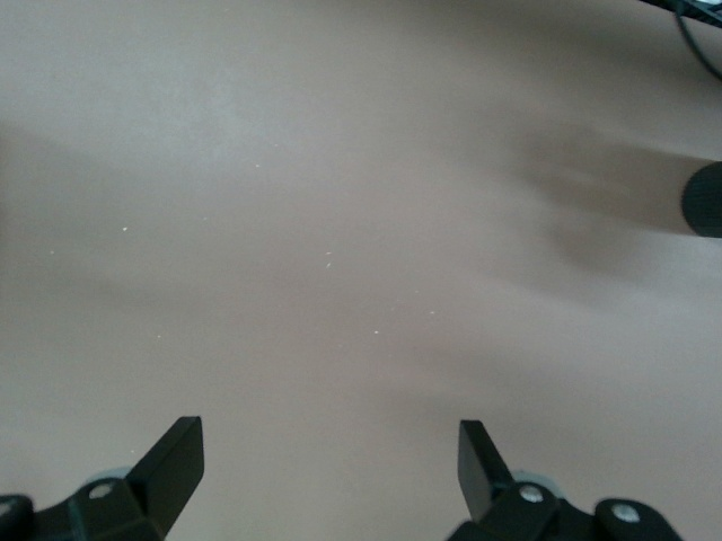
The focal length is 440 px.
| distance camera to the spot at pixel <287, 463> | 23.7 inches |
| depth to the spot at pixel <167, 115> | 21.4 inches |
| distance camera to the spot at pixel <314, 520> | 24.1 inches |
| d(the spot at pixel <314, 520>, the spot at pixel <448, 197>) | 19.0 inches |
